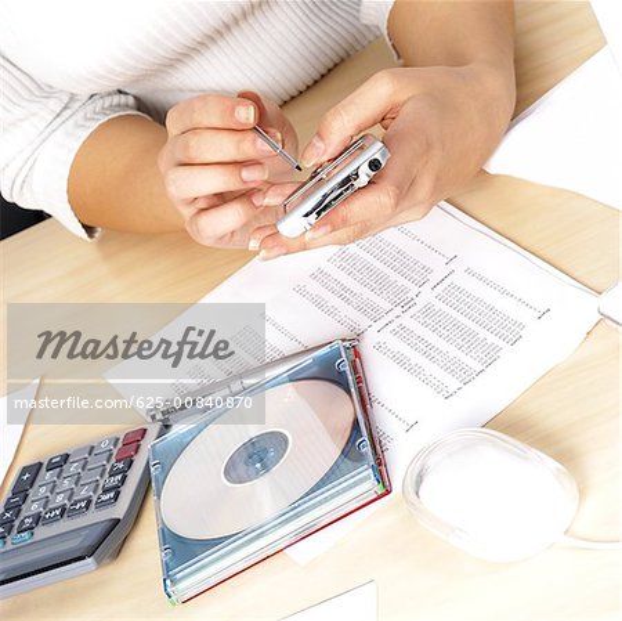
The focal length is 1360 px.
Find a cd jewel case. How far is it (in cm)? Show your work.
Pixel: (266, 469)
Endpoints: (163, 555), (362, 386)
Size in pixels = sqrt((362 - 163)**2 + (555 - 386)**2) = 261 px
Actual size ~ 14.7 cm
Depth = focal length * actual size / size in pixels = 1360 * 14.7 / 261 = 76.6 cm
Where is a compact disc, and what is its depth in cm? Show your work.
Pixel: (257, 461)
Endpoints: (165, 523), (349, 396)
Size in pixels = sqrt((349 - 165)**2 + (523 - 396)**2) = 224 px
Actual size ~ 12.7 cm
Depth = focal length * actual size / size in pixels = 1360 * 12.7 / 224 = 77.1 cm
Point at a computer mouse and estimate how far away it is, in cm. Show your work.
Pixel: (491, 494)
Endpoints: (407, 472), (574, 516)
Size in pixels = sqrt((574 - 407)**2 + (516 - 472)**2) = 173 px
Actual size ~ 8.8 cm
Depth = focal length * actual size / size in pixels = 1360 * 8.8 / 173 = 69.2 cm
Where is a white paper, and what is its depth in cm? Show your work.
Pixel: (420, 328)
Endpoints: (114, 374), (595, 316)
Size in pixels = sqrt((595 - 114)**2 + (374 - 316)**2) = 484 px
Actual size ~ 29.0 cm
Depth = focal length * actual size / size in pixels = 1360 * 29.0 / 484 = 81.5 cm
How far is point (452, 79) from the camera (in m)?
0.87
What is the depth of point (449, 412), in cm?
76.8
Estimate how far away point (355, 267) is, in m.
0.88
